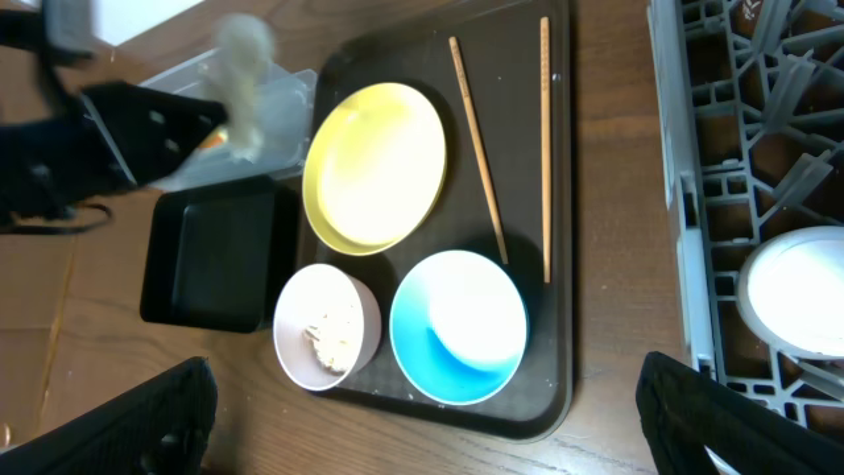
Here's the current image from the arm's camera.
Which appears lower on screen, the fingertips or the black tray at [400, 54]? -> The fingertips.
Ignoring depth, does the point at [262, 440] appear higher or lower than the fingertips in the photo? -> Lower.
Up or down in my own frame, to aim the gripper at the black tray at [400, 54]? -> Up.
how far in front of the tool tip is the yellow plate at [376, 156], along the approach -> Approx. 38.3 centimeters.
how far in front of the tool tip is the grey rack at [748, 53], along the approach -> Approx. 24.1 centimeters.
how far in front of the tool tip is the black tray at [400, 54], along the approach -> Approx. 43.7 centimeters.
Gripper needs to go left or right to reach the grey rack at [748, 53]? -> Right.
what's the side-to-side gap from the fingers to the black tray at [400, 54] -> 2.3 centimeters to the left.
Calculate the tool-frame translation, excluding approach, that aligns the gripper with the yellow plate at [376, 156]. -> 4.7 centimeters to the left, then 4.3 centimeters down.
